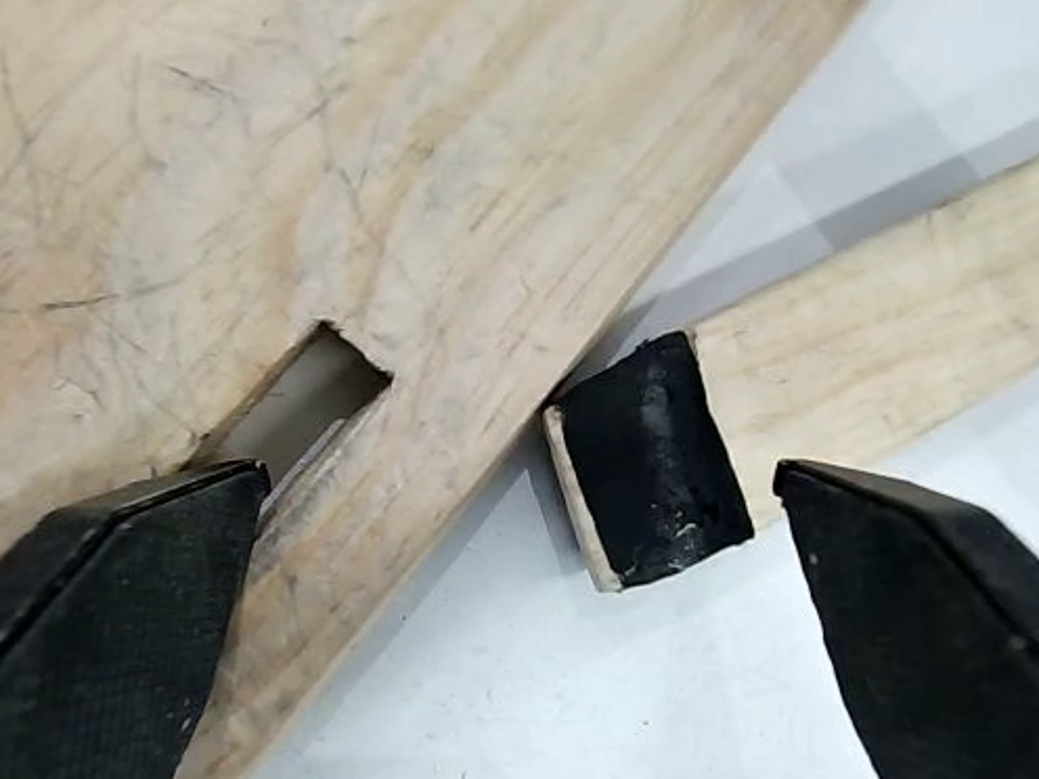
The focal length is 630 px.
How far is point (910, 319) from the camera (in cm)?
11.3
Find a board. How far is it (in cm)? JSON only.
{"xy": [849, 359], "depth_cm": 11.1}
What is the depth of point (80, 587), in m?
0.060
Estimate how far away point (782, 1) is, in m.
0.118
